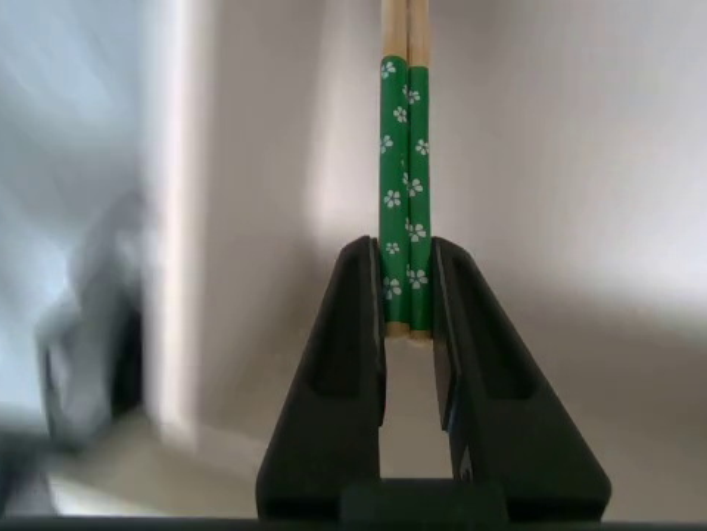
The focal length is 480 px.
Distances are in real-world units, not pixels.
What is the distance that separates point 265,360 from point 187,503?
0.309 ft

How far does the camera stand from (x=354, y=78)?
0.29 meters

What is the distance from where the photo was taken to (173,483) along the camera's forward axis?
20.8 cm

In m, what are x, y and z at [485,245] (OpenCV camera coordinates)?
(0.086, -0.013, 0.309)

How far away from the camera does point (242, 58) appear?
20.8 centimetres

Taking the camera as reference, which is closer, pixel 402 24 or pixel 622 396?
pixel 402 24

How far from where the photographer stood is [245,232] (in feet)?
0.78

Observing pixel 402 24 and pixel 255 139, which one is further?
pixel 255 139

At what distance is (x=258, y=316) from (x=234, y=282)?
3.6cm

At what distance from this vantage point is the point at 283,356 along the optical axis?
0.987ft

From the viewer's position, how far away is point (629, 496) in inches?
9.07

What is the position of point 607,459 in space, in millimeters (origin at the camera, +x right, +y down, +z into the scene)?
(137, 105, 254)

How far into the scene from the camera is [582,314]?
302 millimetres

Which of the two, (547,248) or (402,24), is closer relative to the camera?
(402,24)

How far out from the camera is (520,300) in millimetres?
309

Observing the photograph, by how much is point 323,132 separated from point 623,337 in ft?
0.76

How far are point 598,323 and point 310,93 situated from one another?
0.23 m

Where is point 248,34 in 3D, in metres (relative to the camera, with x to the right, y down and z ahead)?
(-0.046, -0.100, 0.209)

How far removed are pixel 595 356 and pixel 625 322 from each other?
1.13 inches

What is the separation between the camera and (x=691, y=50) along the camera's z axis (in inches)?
10.08
